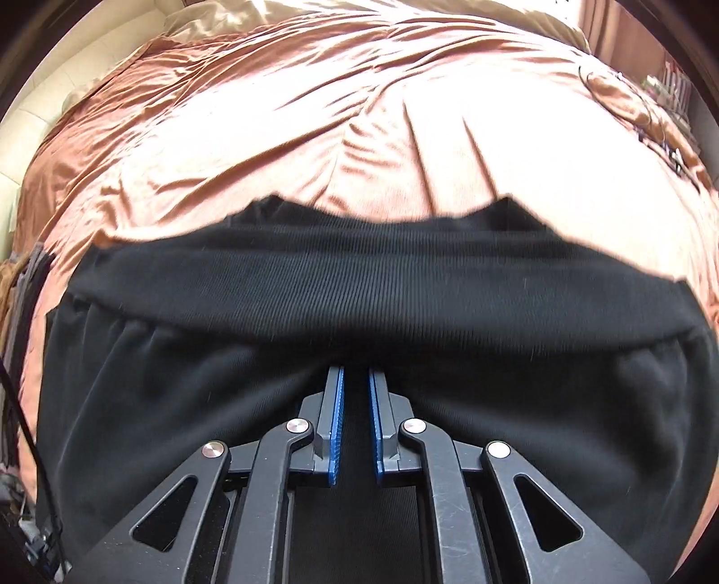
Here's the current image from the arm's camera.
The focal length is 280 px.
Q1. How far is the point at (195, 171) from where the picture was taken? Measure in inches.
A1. 9.0

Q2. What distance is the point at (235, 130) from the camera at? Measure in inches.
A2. 10.5

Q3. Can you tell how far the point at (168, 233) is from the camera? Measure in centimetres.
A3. 18.1

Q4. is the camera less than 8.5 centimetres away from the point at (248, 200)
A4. Nope

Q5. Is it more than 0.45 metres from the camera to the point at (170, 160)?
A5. Nope

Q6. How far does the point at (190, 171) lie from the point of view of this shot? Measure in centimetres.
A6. 23.0

